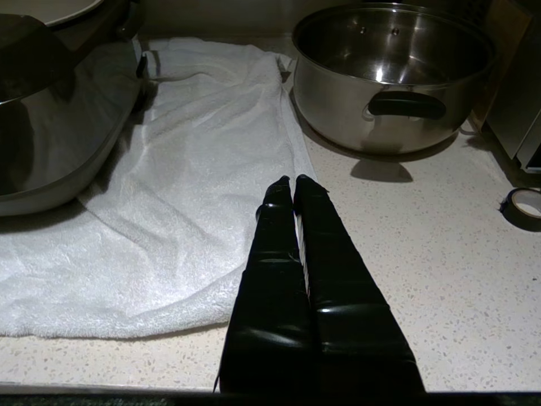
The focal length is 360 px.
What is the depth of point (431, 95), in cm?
37.5
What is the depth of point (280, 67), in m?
0.572
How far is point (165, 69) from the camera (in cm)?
59.1
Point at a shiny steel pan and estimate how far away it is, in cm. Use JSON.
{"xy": [391, 73], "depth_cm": 55.3}
